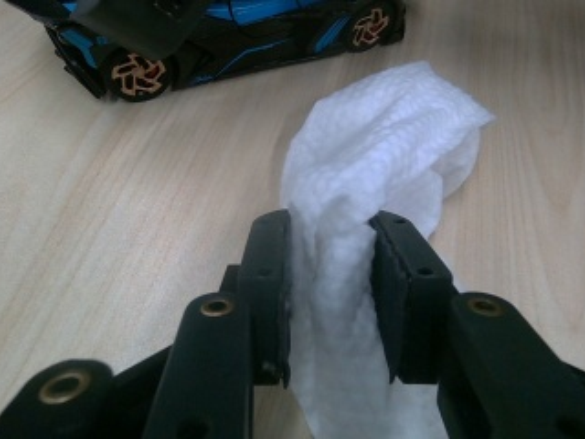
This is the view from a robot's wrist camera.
Can you tell how far the spot at column 492, row 214 is from the camera? Roughly is fine.
=> 14 cm
Tell me if the spot at column 437, row 306 is nearer to the camera than 4 cm. Write 1 for yes and 0 for no.
=> 0
camera to the spot at column 110, row 321 longer than camera to the spot at column 39, row 143? Write 1 for yes and 0 for no.
=> 0
Is the spot at column 79, row 92 further back in the scene than the spot at column 319, row 75? Write 1 for yes and 0 for no.
=> 0
please estimate depth for the spot at column 313, row 182
Roughly is fine.
=> 10 cm
